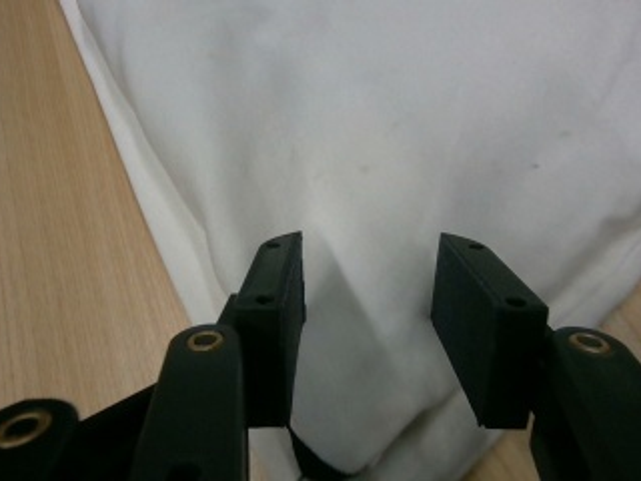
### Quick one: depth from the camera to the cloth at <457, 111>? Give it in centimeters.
Looks like 12.5 centimeters.

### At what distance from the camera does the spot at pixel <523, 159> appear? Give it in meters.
Looks like 0.112 meters.

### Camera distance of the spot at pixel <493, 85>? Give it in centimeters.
Around 12.9 centimeters.

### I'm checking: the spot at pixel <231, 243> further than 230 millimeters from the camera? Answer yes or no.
no

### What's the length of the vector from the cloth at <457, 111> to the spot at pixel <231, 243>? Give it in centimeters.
They're about 7.5 centimeters apart.

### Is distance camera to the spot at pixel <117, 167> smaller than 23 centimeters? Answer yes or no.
yes

